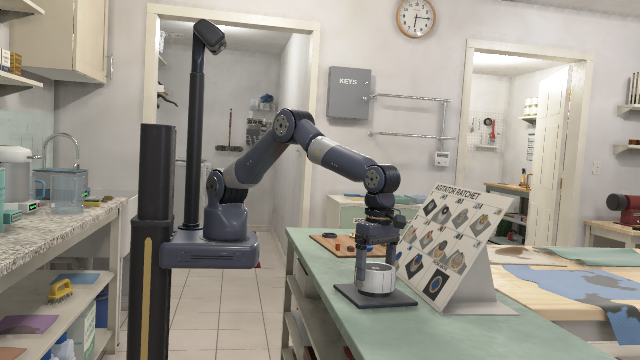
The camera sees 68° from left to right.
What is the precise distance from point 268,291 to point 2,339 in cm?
239.2

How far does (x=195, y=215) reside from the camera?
5.486ft

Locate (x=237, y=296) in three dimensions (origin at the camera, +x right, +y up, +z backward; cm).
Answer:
(-65.8, -93.0, -378.5)

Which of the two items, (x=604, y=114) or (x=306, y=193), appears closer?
(x=306, y=193)

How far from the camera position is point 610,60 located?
3.86 meters

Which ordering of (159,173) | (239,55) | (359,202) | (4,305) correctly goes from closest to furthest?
(159,173) → (4,305) → (359,202) → (239,55)

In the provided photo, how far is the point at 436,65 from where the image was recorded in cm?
360.3

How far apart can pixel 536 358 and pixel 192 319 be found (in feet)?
9.13

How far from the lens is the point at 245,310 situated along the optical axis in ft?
11.42

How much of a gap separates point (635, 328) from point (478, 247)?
1.598 feet

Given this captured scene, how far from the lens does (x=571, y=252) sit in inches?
70.79

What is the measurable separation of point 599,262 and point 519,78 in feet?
19.14

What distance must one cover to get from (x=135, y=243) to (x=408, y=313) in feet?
2.81

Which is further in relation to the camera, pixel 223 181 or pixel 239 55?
pixel 239 55

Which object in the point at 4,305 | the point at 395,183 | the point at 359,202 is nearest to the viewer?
the point at 395,183

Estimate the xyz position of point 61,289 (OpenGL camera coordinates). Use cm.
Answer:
(-118.5, -50.2, -217.4)

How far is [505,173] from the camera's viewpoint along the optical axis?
7.10 metres

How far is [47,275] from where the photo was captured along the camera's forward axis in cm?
248.8

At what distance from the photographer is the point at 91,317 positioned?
2.30 metres

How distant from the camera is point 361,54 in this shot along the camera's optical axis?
349.3cm

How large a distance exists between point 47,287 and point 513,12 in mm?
3630

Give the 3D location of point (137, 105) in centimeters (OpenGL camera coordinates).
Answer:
(-124.8, 51.0, -324.5)

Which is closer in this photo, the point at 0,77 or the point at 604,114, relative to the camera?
the point at 0,77
